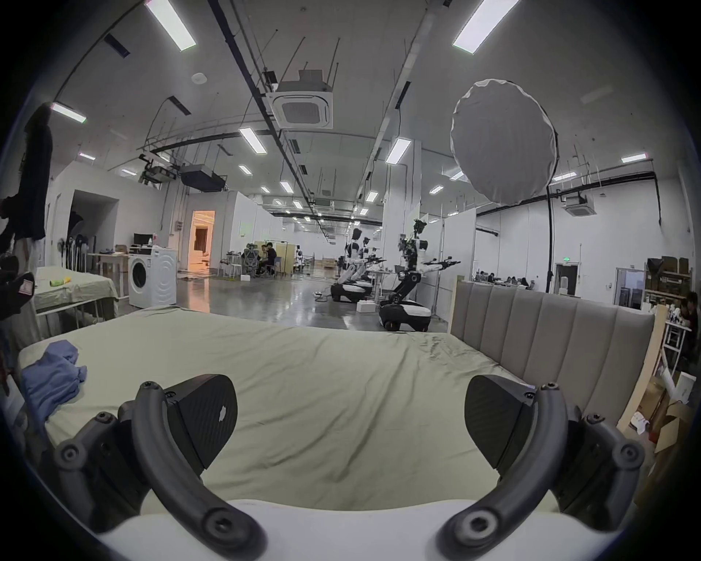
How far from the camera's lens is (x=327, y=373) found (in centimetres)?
65.8

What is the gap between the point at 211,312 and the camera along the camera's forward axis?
251.1 centimetres

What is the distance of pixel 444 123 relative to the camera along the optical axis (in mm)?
4555

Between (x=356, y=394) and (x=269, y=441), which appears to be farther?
(x=356, y=394)

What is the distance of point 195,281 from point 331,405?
19.542 ft

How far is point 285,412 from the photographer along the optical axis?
430 mm

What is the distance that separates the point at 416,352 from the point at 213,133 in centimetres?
854.0

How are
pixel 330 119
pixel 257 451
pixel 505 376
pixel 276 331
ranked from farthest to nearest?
pixel 330 119 > pixel 276 331 > pixel 505 376 > pixel 257 451

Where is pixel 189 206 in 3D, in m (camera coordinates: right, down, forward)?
(-6.115, -2.829, 6.020)

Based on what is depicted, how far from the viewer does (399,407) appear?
1.620 feet

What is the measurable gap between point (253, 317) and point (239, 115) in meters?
6.25

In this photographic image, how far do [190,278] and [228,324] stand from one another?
5533mm

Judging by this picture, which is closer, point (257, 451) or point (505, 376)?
point (257, 451)

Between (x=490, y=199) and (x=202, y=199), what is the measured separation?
27.930 feet

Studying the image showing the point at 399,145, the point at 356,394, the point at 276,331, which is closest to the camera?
the point at 356,394

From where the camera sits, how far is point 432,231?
12.519 ft

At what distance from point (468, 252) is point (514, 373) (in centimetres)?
229.0

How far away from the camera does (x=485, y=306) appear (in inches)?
35.05

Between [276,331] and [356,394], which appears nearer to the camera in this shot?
[356,394]

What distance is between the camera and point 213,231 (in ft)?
20.76

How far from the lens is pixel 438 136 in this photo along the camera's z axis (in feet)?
17.41

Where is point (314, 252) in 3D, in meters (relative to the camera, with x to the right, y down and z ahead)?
(-1.395, -1.085, 7.889)

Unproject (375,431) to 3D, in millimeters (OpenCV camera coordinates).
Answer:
(59, 346, 398)
